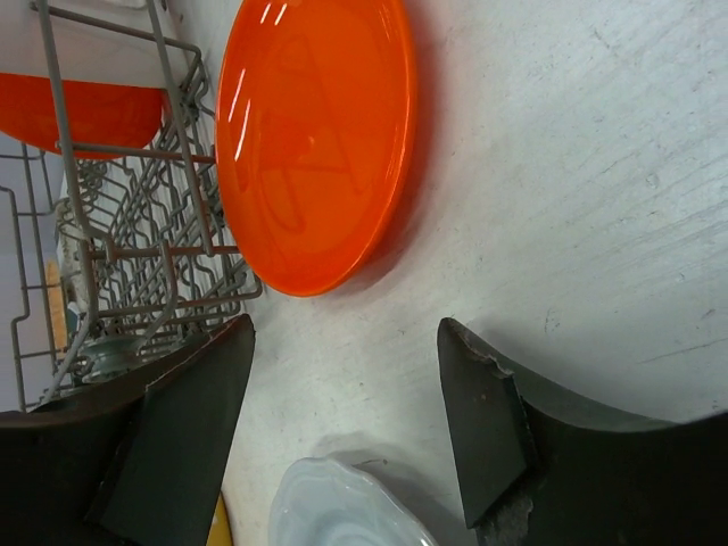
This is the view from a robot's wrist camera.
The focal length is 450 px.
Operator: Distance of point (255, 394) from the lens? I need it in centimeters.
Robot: roughly 28.5 cm
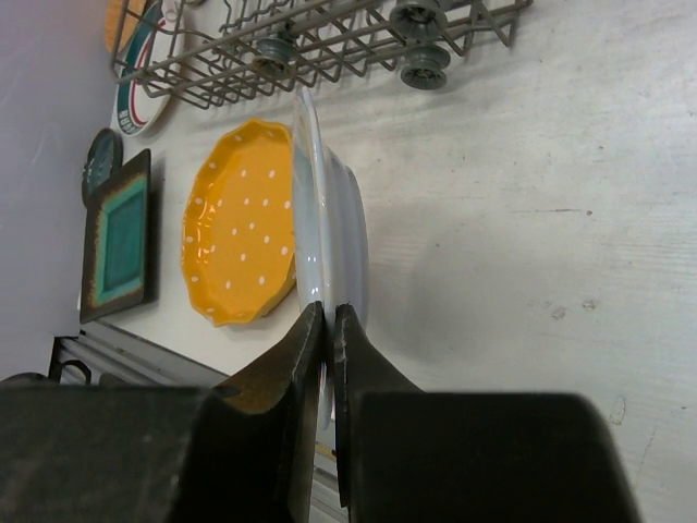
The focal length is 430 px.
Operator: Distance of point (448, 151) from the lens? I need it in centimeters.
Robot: roughly 28.4 cm
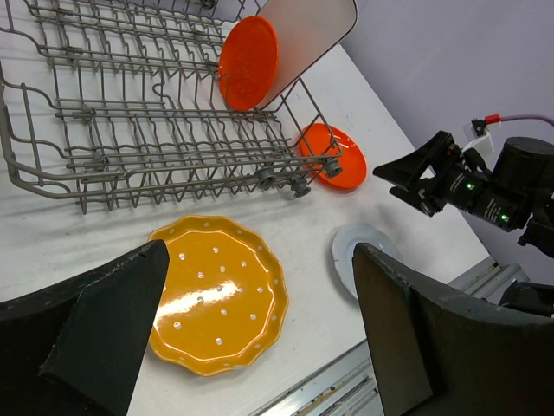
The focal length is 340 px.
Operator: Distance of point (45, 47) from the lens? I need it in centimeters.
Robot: roughly 48.8 cm
